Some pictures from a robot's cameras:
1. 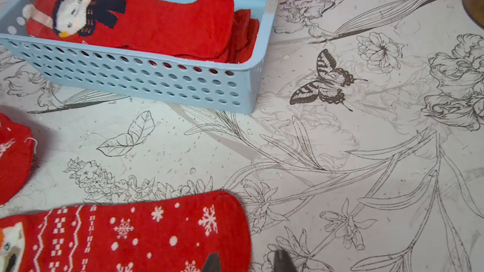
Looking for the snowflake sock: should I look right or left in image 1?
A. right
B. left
B
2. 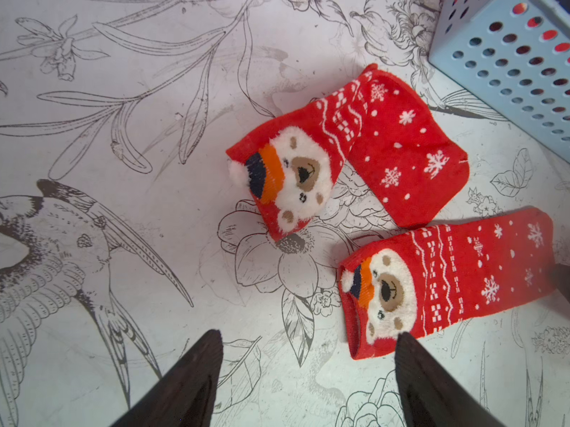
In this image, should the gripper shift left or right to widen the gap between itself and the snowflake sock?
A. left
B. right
A
